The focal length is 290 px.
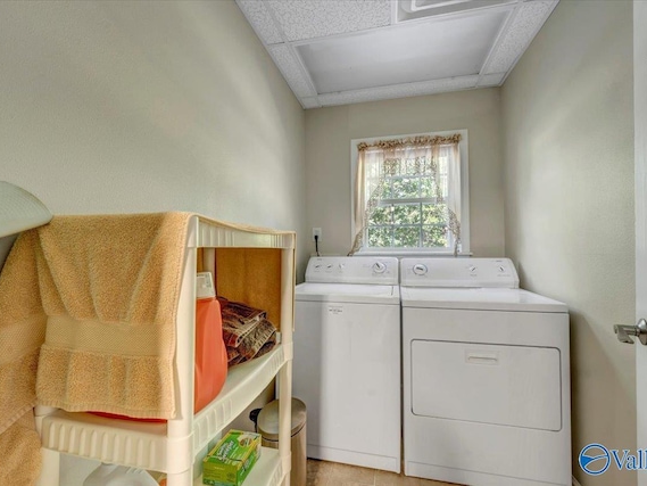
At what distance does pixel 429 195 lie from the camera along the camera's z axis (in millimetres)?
2448

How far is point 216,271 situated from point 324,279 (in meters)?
1.25

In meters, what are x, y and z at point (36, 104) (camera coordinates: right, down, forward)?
(-0.65, -0.32, 0.68)

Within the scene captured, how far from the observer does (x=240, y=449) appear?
1.02 m

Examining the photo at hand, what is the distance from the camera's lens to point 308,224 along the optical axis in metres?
2.64

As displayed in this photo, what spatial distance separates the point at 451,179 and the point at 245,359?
217 cm

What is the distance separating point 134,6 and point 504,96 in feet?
8.00

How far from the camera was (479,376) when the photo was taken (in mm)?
1388

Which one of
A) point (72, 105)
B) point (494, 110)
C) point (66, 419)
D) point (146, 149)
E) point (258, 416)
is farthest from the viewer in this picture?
point (494, 110)

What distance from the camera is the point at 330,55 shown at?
1.98 meters

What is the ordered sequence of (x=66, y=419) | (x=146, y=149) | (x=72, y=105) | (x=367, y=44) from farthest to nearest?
(x=367, y=44) → (x=146, y=149) → (x=72, y=105) → (x=66, y=419)

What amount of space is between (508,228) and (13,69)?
8.69ft

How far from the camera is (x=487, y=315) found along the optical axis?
1.39 metres

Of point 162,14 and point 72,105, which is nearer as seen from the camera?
point 72,105

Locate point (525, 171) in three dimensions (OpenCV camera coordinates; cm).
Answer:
(136, -48, 188)

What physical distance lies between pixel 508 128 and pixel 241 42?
1.95m

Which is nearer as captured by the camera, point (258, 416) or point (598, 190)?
point (598, 190)

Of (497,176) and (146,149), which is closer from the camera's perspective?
(146,149)

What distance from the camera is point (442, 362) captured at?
1428mm

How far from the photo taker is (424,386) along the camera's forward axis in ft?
4.74

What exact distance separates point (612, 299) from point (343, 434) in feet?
4.55

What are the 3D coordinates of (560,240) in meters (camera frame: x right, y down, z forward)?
(1.26, -0.01, 1.49)

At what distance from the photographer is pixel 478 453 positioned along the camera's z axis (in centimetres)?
139
